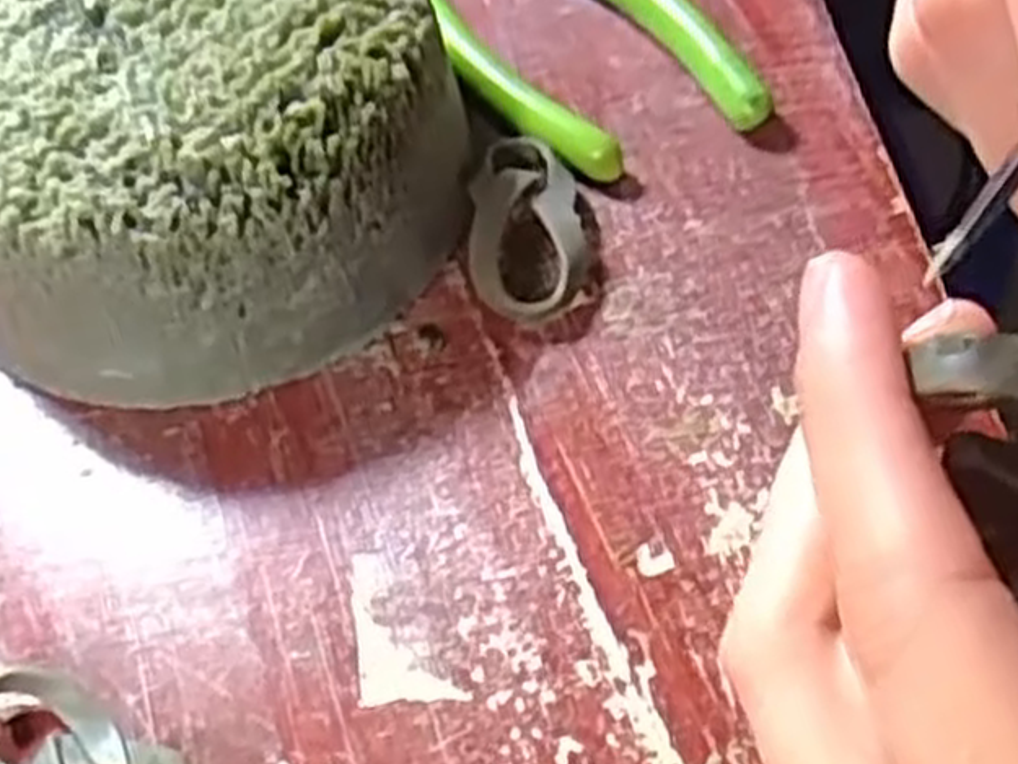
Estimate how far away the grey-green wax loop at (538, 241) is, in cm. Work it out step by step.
Edges: (525, 137), (525, 325)
True span ≈ 3.8 cm
Span in the image = 325 − 137 = 188 px
Focal length ≈ 1250 px
Depth = focal length × true span / span in the image = 1250 × 3.8 / 188 = 25.3 cm
